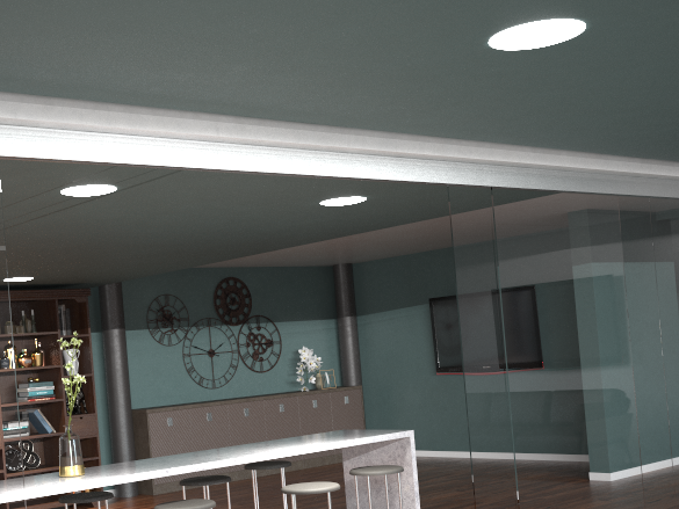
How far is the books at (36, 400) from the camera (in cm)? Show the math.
Endpoints: (18, 401), (55, 399)
Actual size ≈ 33.8 cm
Size in the image = √((55 − 18)² + (401 − 399)²) = 37 px
Focal length ≈ 1030 px
Distance = focal length × actual size ÷ size in the image = 1030 × 33.8 ÷ 37 = 940.9 cm
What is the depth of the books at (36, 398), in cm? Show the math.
Endpoints: (17, 400), (55, 397)
Actual size ≈ 34.0 cm
Size in the image = √((55 − 17)² + (400 − 397)²) = 38 px
Distance = focal length × actual size ÷ size in the image = 1030 × 34.0 ÷ 38 = 921.6 cm
